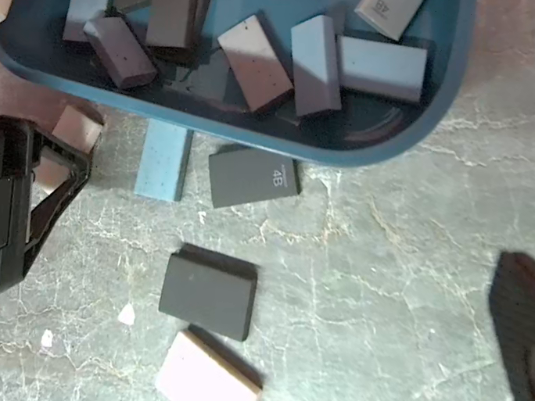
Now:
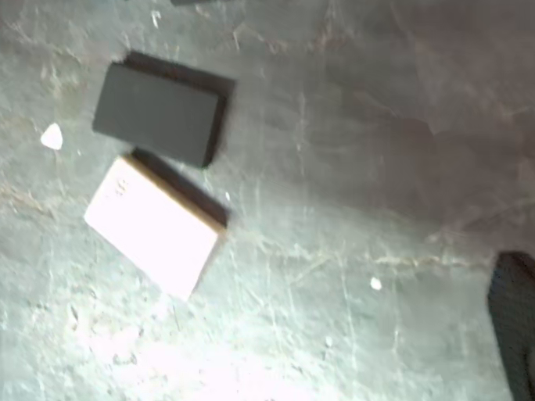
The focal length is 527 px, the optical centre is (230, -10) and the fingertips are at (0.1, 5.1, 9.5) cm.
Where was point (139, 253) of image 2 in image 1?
out of view
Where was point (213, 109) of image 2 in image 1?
[247, 291]
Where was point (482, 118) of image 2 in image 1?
[444, 296]
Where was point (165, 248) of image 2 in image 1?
out of view
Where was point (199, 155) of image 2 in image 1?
[239, 329]
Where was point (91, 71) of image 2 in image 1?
[155, 260]
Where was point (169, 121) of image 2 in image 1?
[215, 301]
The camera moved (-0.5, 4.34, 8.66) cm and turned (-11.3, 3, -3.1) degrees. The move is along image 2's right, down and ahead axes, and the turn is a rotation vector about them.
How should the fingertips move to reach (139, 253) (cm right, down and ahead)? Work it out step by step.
Same point in image 1: out of view, so can't triangulate
Estimated depth ≈ 17.9 cm
Right of the camera ≈ -3.1 cm
Down from the camera ≈ 8.4 cm
From the fingertips = (right, down, depth) − fingertips = (-3.1, 8.4, 17.9) − (0.1, 5.1, 9.5) = (-3.2, 3.3, 8.4) cm
Would the fingertips close on that exact spot? no
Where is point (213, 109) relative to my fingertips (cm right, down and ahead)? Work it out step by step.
Same point in image 1: (247, 291)
Lens distortion: small, but non-square pixels can throw off triangulation
Estimated depth ≈ 18.2 cm
Right of the camera ≈ -0.6 cm
Down from the camera ≈ 3.8 cm
From the fingertips = (right, down, depth) − fingertips = (-0.6, 3.8, 18.2) − (0.1, 5.1, 9.5) = (-0.7, -1.3, 8.7) cm
Would the fingertips close on that exact spot? no
